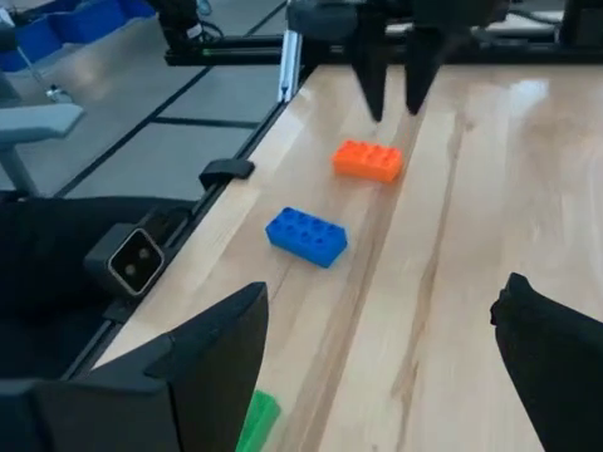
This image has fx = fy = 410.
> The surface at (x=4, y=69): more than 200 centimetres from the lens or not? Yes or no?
Yes
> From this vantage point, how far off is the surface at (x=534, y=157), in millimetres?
Approx. 367 millimetres
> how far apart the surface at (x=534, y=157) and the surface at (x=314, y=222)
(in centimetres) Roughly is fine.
Approx. 22 centimetres
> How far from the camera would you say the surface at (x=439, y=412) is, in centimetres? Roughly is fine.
Approx. 23 centimetres
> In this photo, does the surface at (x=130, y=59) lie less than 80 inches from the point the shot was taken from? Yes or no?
No
